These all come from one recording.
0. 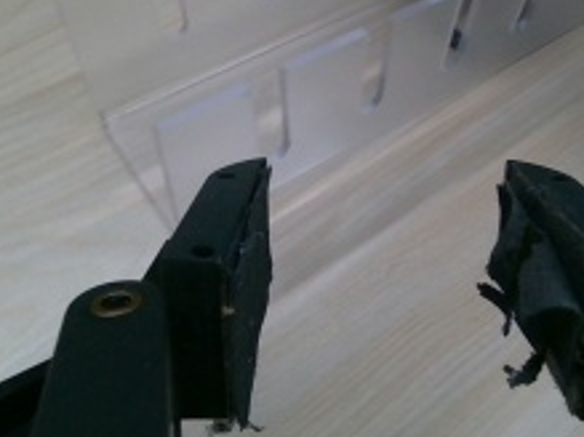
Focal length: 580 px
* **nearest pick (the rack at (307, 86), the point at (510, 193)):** The point at (510, 193).
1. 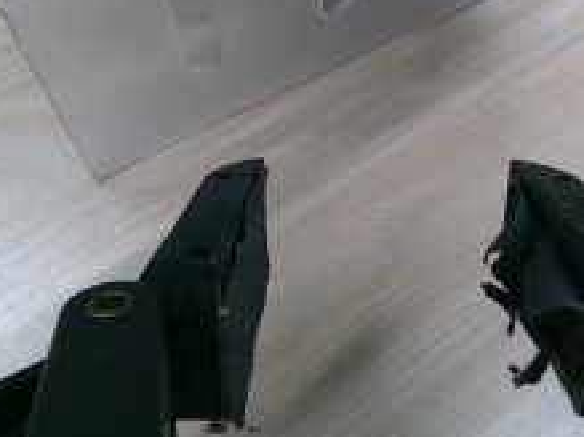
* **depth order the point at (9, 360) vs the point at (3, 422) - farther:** The point at (9, 360).
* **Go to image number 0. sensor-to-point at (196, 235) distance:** 8.2 cm.
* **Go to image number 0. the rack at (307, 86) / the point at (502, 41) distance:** 10.3 cm.
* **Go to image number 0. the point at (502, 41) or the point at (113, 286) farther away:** The point at (502, 41).
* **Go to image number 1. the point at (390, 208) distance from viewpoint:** 16.0 cm.
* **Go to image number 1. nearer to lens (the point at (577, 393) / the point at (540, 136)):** The point at (577, 393).
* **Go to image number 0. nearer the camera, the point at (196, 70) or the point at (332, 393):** The point at (332, 393).
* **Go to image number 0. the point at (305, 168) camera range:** 20.3 cm.
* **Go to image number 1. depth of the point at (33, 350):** 14.1 cm.
